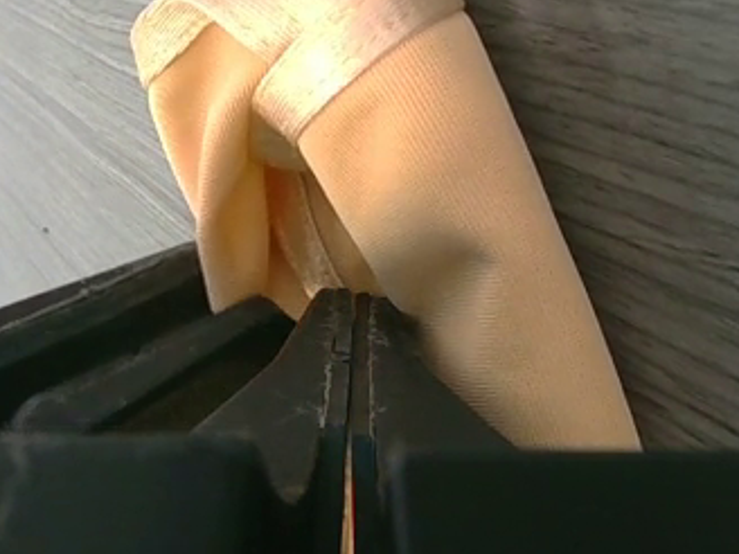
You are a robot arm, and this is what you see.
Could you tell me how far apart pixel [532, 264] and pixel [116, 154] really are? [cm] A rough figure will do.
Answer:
19 centimeters.
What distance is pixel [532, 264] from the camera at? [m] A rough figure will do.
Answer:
0.11 meters.
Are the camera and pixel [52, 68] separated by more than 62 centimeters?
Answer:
Nope.
